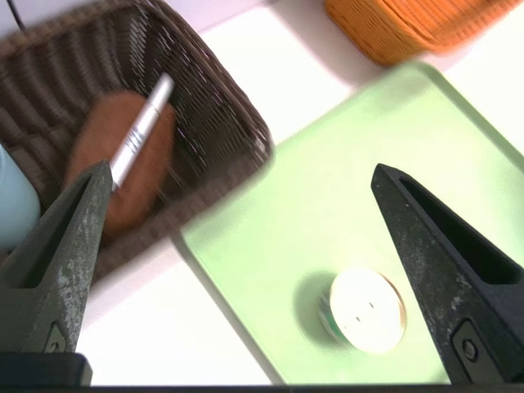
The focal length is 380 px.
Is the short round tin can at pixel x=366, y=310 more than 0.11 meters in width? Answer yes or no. No
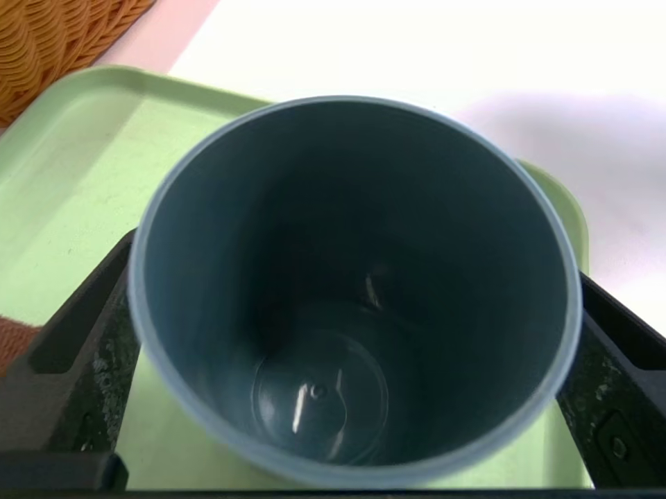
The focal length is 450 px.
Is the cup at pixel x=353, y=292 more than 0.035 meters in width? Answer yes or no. Yes
